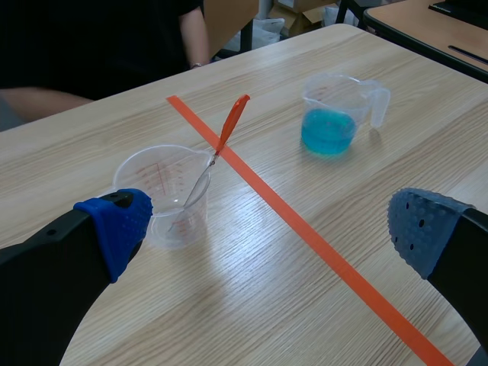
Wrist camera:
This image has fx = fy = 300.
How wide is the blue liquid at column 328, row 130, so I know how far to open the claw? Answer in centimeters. Probably around 7.2 cm.
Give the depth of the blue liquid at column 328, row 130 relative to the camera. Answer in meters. Maybe 0.402 m.
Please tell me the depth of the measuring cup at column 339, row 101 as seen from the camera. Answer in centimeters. 45.1 cm from the camera.
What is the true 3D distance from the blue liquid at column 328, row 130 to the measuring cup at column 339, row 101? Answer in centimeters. That's roughly 7.9 cm.
